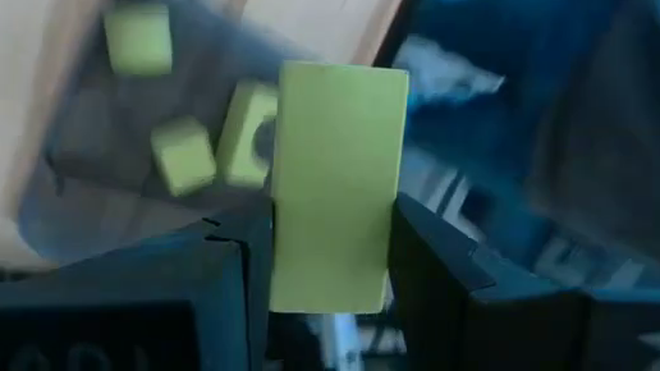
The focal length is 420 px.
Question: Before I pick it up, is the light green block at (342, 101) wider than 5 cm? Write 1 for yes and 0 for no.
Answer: 0

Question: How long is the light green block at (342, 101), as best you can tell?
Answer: approximately 5.9 cm

